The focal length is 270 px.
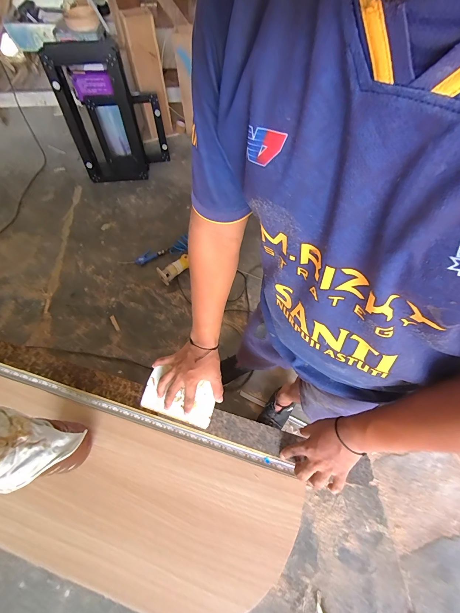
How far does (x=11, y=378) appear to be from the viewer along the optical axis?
0.609 m

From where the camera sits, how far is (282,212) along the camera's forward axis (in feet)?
0.794

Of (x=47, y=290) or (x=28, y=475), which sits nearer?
(x=28, y=475)

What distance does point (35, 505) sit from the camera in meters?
0.488

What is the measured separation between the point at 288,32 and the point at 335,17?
0.039m

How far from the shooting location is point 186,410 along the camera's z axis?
53.1 centimetres

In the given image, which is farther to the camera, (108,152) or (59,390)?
(108,152)

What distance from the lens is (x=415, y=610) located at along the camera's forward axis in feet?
3.009

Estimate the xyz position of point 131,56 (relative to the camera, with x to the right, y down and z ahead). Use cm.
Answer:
(-64.5, -163.6, 176.5)

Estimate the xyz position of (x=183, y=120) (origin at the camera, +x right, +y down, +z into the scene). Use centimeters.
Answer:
(-36.8, -148.1, 214.8)

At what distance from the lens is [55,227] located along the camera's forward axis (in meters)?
1.701

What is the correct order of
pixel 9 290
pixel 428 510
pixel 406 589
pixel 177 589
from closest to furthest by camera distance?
1. pixel 177 589
2. pixel 406 589
3. pixel 428 510
4. pixel 9 290

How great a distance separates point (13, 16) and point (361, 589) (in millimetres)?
3322

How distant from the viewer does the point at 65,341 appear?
130.9 cm

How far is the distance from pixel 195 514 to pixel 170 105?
2457 mm

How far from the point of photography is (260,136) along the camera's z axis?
0.215 metres

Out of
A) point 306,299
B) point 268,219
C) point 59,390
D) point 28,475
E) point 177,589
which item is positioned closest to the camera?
point 268,219

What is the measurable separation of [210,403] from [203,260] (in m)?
0.296

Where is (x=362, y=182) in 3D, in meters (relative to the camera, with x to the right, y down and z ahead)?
(0.085, -0.079, 0.173)

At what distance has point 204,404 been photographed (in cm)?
54.7

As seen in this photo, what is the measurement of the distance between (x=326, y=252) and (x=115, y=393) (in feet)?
1.730

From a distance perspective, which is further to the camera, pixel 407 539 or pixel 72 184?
pixel 72 184

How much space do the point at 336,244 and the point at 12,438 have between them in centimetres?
42.6
